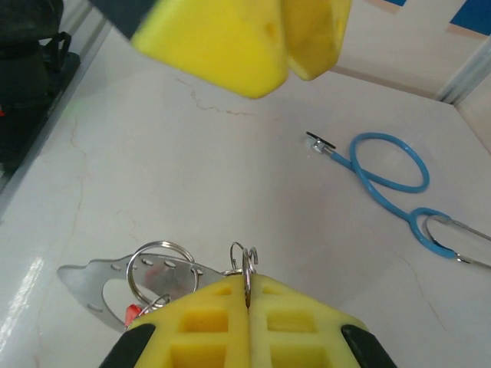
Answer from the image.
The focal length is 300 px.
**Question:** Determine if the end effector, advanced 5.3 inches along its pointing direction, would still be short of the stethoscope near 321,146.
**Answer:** Yep.

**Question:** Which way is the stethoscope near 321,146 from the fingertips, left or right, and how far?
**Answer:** 4.0 inches right.

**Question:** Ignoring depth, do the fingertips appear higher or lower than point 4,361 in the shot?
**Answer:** Higher.

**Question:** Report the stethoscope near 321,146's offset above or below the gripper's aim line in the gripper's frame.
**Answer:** 2.7 inches down.

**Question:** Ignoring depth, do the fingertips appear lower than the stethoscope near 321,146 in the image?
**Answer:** Yep.

